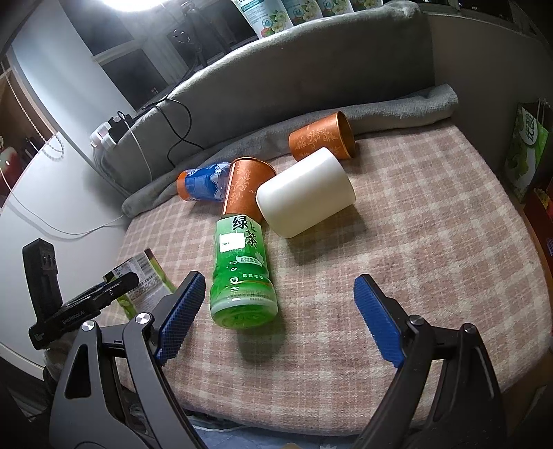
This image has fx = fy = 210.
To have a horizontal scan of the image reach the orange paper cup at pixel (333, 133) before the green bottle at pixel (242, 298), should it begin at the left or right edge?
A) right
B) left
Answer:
A
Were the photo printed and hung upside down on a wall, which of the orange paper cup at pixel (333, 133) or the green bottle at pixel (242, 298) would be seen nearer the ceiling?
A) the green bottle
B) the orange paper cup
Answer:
A
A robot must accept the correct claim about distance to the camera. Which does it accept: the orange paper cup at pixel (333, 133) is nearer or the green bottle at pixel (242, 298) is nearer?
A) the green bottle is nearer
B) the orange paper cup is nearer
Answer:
A
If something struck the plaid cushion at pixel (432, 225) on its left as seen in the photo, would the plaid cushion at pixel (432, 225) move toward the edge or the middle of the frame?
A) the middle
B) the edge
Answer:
B
